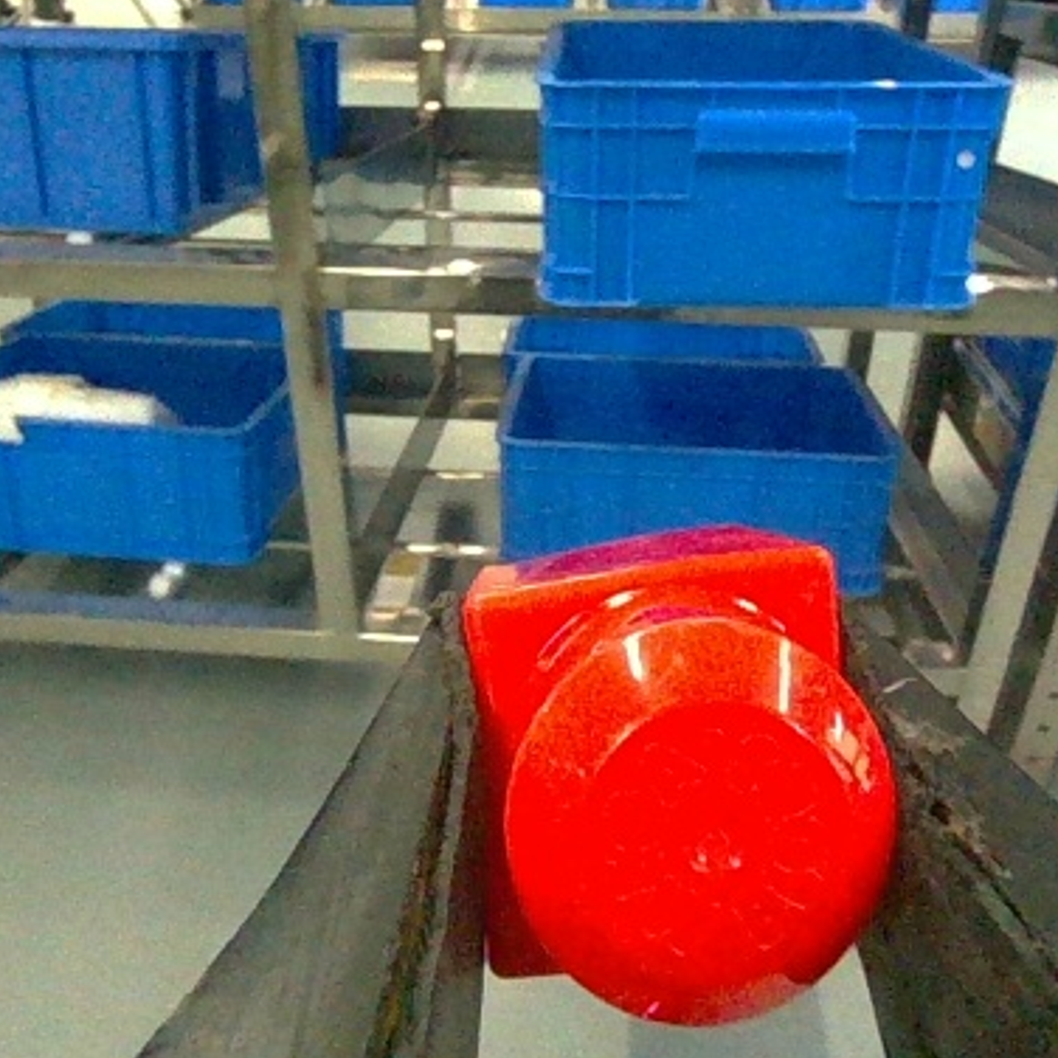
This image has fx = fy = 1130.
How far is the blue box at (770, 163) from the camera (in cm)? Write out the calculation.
Physical size: about 31.3 cm
Edges: (540, 161), (988, 166)
Apparent size = sqrt((988 - 540)^2 + (166 - 161)^2) = 448 px
Depth = focal length * physical size / apparent size = 1130 * 31.3 / 448 = 78.9 cm
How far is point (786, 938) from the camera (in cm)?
7.4
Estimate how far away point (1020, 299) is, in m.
0.920
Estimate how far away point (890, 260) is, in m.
0.814
